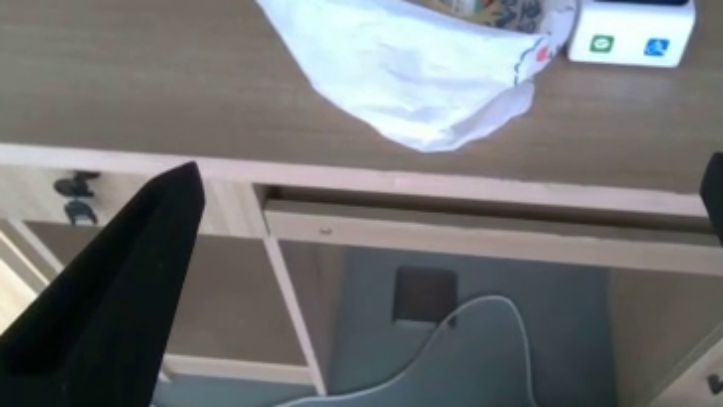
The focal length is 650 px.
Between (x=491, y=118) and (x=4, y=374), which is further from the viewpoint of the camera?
(x=491, y=118)

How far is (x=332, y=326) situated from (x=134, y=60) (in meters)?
0.649

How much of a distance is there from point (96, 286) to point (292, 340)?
3.219 feet

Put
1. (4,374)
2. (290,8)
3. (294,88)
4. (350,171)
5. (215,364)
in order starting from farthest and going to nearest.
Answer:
1. (215,364)
2. (294,88)
3. (350,171)
4. (290,8)
5. (4,374)

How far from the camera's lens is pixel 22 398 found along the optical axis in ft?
0.262

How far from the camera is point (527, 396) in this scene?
3.637 ft

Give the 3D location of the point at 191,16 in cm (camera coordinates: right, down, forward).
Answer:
(-15.5, -17.0, 61.0)

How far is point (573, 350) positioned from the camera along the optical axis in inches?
45.27

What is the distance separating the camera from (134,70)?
0.571 m

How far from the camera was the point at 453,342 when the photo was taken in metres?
1.166

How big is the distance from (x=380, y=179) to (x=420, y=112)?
0.063 metres

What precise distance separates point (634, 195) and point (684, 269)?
15.7 cm

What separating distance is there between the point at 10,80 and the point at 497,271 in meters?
0.908

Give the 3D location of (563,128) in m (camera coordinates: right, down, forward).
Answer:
(0.161, -0.059, 0.520)

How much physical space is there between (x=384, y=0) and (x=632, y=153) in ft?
0.736

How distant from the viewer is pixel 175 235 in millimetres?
119

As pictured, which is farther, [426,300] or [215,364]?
[426,300]

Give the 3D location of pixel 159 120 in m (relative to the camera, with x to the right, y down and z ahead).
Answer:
(-0.162, -0.066, 0.538)

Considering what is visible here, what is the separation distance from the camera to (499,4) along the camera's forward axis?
0.591m

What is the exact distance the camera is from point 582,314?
118.5 cm

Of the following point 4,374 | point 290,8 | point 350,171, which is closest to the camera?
point 4,374

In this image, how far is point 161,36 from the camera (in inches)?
23.43

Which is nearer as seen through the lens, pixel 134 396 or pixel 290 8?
pixel 134 396
